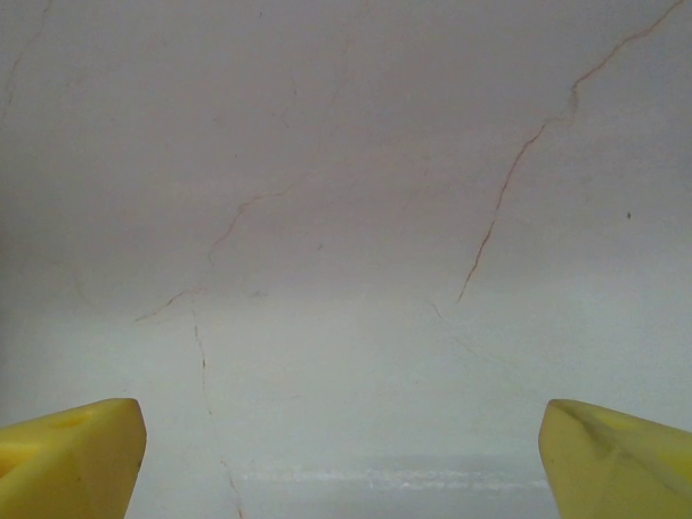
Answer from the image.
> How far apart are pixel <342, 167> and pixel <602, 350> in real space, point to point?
approx. 0.119 meters
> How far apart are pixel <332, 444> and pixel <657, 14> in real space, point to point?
approx. 0.199 meters
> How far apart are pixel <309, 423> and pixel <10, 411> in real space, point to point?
approx. 0.187 meters
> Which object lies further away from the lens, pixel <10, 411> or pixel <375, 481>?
pixel <10, 411>
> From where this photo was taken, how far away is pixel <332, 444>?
approx. 0.190 meters
